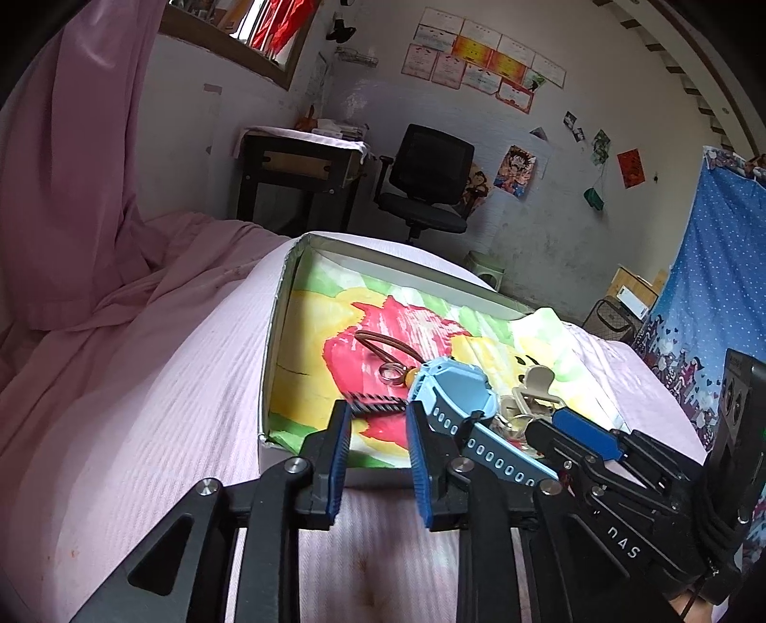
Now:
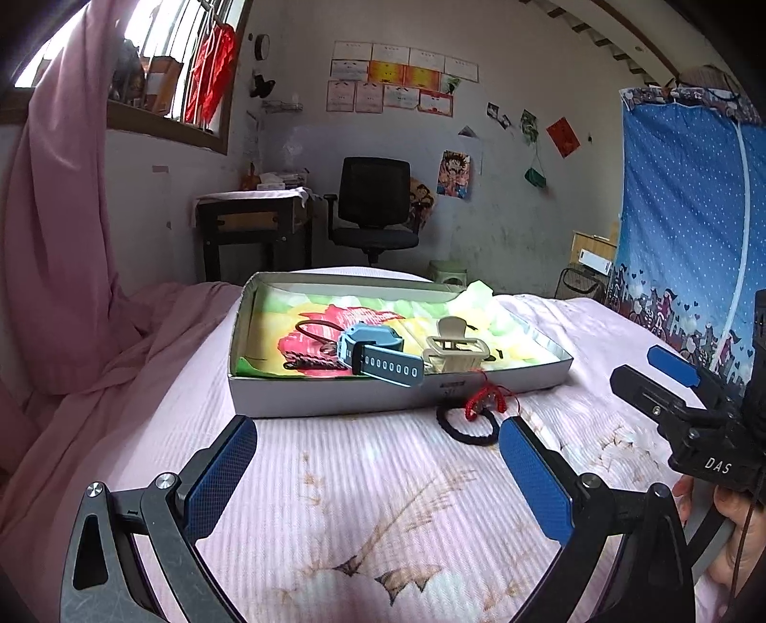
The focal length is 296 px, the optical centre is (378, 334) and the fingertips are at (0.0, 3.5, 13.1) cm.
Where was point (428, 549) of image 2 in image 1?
out of view
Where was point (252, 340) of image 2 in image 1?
[288, 336]
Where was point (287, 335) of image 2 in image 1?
[335, 336]
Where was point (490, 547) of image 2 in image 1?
out of view
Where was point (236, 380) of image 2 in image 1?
[266, 448]
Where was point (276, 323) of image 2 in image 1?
[322, 313]
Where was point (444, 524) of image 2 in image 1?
out of view
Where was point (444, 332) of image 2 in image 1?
[530, 384]
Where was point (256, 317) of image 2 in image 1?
[297, 296]
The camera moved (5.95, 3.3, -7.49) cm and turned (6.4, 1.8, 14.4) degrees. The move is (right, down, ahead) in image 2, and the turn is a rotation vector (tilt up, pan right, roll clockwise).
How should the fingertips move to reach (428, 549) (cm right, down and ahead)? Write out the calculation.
Match in image 1: out of view, so can't triangulate
Depth ≈ 11.2 cm
Right of the camera ≈ 2.4 cm
Down from the camera ≈ 10.3 cm
Offset = (right, down, depth) − fingertips = (2.4, 10.3, 11.2) − (0.0, 3.5, 13.1) = (2.4, 6.8, -1.9) cm
Between the fingers? no
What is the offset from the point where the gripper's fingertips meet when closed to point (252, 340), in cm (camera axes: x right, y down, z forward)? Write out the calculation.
Match in image 1: (288, 336)
Lens distortion: small
With the camera's turn undone = (288, 336) rotated by (-6.4, -1.8, -14.4) degrees = (284, 393)
Parallax in y = 393 − 340 = 53 px
Pixels from centre = 393 − 334 = 59 px
Depth = (focal length × move down − pixels from centre × move ahead) ÷ parallax = (296 × 3.3 − 59 × (-7.49)) ÷ 53 = (976.8 − (-441.91)) ÷ 53 = 1418.71 ÷ 53 = 26.8 cm
Right of the camera ≈ -12.2 cm
Down from the camera ≈ 0.6 cm
Offset = (right, down, depth) − fingertips = (-12.2, 0.6, 26.8) − (0.0, 3.5, 13.1) = (-12.2, -2.9, 13.7) cm
Between the fingers? no
